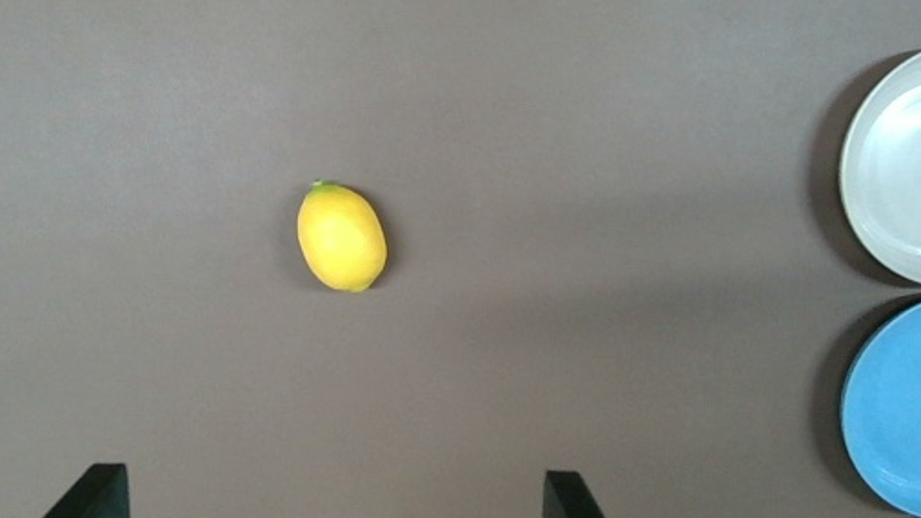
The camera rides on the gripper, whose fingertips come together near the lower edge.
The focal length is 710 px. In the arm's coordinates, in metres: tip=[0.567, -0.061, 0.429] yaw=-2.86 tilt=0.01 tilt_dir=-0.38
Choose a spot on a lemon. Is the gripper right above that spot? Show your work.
Lemon: at (342, 235)
Going straight down, the gripper lands at: (375, 279)
Gap right in the picture ≈ -0.023 m
Gap up in the picture ≈ 0.037 m
Picture right, in the arm's axes = (cos(yaw), sin(yaw)) = (cos(-2.86), sin(-2.86)) = (-0.961, -0.278)
Picture up, in the arm's axes = (-sin(yaw), cos(yaw)) = (0.278, -0.961)
Move = gap right · picture right + gap up · picture up = -0.023 · (-0.961, -0.278) + 0.037 · (0.278, -0.961) = (0.032, -0.029) m
Goal = tip + move = (0.567, -0.061) + (0.032, -0.029) = (0.599, -0.090) m
Distance to move = √(0.032² + (-0.029)²) = 0.043 m
Lined up (within 0.02 m)? 0.043 ≥ 0.02, so no
